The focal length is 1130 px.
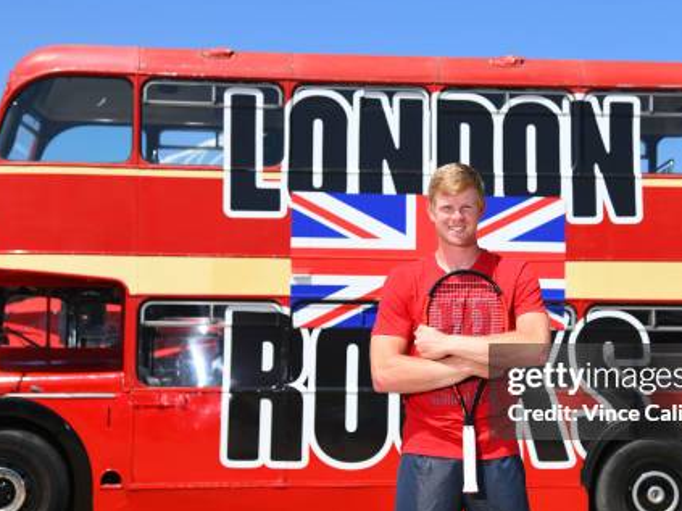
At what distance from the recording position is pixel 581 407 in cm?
977

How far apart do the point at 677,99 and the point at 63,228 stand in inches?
219

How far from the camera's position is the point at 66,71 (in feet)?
33.1

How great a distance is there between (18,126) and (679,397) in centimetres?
624

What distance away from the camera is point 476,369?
12.3 feet

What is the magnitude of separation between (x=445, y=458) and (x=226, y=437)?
243 inches

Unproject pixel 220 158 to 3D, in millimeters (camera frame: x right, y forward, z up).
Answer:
(-1053, 9989, 843)

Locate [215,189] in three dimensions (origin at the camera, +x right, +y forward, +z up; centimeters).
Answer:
(-109, 997, 58)

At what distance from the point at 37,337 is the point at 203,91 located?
2665mm

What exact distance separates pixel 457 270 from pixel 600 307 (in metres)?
6.23

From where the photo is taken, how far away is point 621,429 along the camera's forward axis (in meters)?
9.78

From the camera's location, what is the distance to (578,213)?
392 inches

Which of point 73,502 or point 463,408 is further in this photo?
point 73,502

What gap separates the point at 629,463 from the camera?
9803mm

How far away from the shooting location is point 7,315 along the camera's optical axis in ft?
33.9

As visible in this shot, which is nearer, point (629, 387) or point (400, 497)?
point (400, 497)

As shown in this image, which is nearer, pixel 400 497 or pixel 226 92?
pixel 400 497

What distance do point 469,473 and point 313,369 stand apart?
6.10 metres

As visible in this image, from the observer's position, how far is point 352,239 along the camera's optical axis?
984 centimetres

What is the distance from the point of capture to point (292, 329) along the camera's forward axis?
9.80m

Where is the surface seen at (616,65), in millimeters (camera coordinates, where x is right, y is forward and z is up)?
(2514, 10271, 1737)
